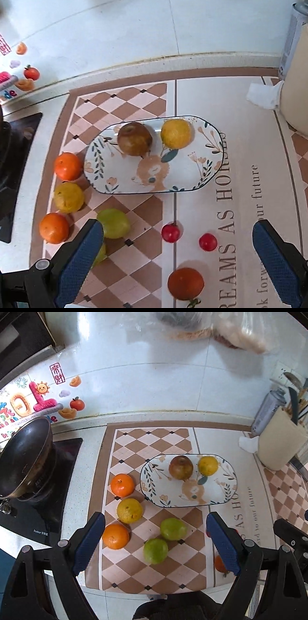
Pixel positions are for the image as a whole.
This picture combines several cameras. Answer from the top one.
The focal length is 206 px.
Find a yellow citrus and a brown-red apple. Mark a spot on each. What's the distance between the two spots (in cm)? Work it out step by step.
Yellow citrus: at (176, 133), depth: about 35.8 cm
Brown-red apple: at (134, 138), depth: about 35.7 cm
Gap across the image: about 7.4 cm
Depth gap = 35.8 - 35.7 = 0.1 cm
Distance = sqrt(gap across the image^2 + depth gap^2) = sqrt(7.4^2 + 0.1^2) = 7.4 cm
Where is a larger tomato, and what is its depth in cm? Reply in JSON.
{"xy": [186, 283], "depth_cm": 26.1}
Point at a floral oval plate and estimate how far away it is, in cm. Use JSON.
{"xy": [198, 169], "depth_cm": 37.3}
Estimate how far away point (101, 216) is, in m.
0.319
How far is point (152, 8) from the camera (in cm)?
34.4
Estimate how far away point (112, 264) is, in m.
0.325
